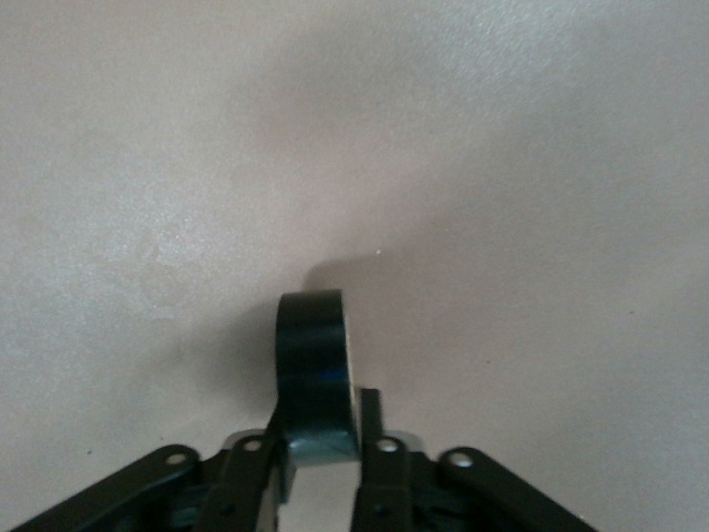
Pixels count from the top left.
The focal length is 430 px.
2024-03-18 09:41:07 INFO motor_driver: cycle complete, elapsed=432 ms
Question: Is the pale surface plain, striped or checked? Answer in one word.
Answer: Plain

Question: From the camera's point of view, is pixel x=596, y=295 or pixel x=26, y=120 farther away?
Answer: Pixel x=596, y=295

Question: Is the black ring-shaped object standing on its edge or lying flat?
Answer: It is standing upright on its edge.

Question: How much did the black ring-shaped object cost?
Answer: I can't tell its price from the photo.

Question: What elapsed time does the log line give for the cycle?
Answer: The log line gives an elapsed time of 432 ms.

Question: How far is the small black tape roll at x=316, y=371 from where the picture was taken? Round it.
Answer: 12 centimeters

